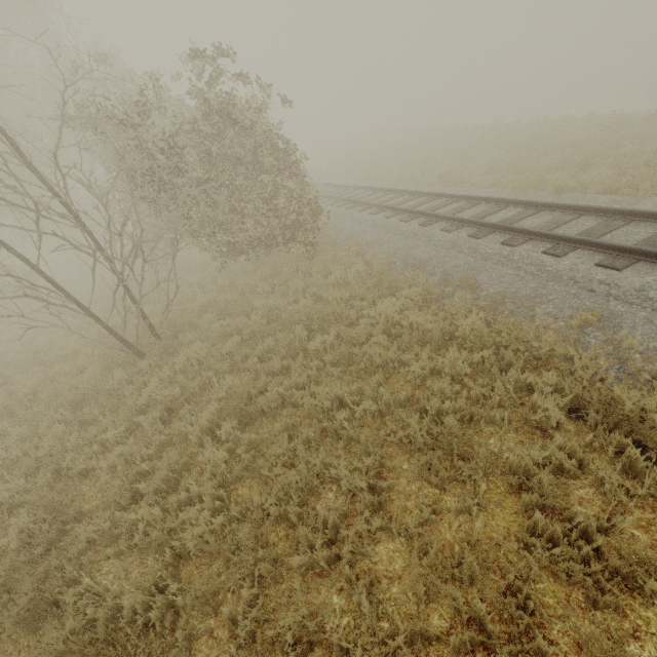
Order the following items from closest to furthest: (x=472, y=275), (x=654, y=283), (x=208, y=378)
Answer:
1. (x=654, y=283)
2. (x=472, y=275)
3. (x=208, y=378)

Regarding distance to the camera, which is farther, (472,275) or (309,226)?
(309,226)

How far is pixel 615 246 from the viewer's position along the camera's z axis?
564 centimetres

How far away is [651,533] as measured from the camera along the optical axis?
307cm

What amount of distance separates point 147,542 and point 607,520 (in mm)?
5095

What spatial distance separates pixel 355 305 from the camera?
291 inches

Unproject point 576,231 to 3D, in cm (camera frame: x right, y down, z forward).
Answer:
(519, -203, 688)

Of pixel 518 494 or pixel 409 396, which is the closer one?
pixel 518 494

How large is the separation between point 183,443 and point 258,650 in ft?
10.9

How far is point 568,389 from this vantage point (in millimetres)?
4363

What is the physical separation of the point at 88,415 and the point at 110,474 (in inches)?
98.9

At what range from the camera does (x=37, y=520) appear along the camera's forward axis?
4660 mm

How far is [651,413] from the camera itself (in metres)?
3.64

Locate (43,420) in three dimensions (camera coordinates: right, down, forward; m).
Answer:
(-5.49, 1.77, 6.33)

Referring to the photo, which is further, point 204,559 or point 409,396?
point 409,396

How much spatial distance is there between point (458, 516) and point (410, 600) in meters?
0.96

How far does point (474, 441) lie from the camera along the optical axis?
4293 mm

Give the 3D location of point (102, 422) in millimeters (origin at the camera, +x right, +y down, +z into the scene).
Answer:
(-4702, 1951, 6824)

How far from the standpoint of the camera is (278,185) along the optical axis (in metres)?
9.95

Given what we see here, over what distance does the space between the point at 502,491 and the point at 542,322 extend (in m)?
2.81

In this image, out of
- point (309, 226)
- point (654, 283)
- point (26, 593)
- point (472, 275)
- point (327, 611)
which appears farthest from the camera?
point (309, 226)

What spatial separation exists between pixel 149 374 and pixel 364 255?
6.57 metres

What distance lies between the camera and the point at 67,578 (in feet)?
12.8
